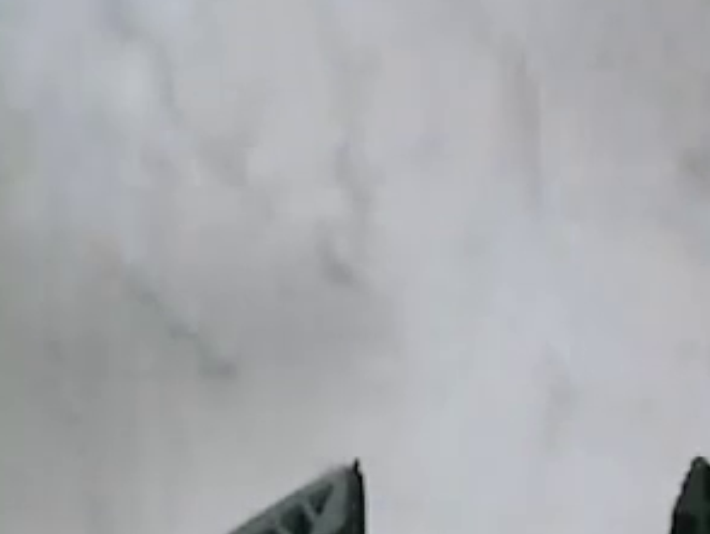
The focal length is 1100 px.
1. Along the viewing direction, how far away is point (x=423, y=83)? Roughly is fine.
I'd estimate 0.18 m.
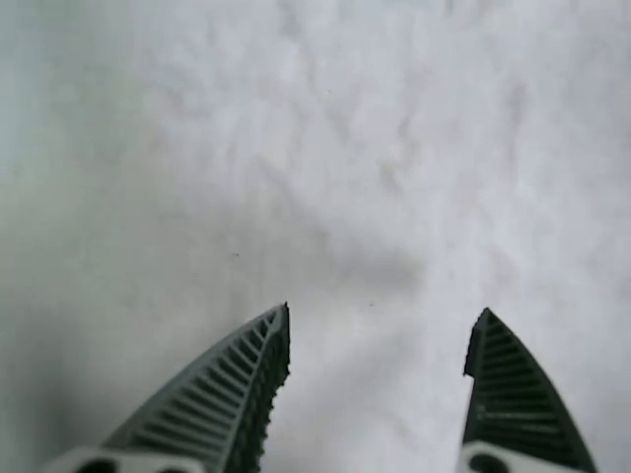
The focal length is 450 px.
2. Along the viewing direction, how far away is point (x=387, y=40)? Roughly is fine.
I'd estimate 0.12 m.
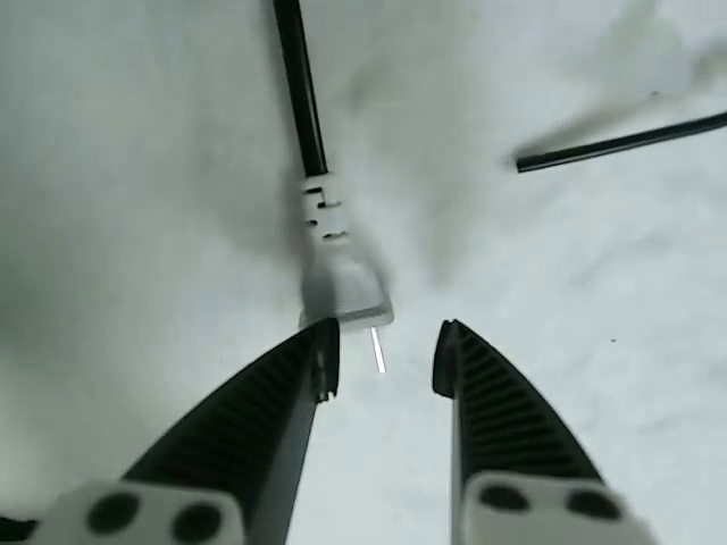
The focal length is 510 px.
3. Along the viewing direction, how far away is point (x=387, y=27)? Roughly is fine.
I'd estimate 0.11 m.
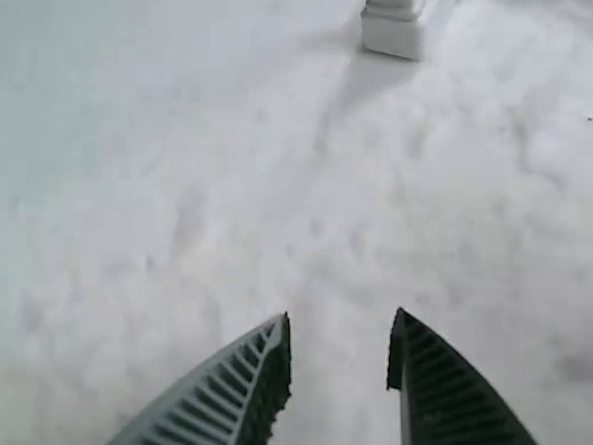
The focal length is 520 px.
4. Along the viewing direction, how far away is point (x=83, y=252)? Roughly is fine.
I'd estimate 0.19 m.
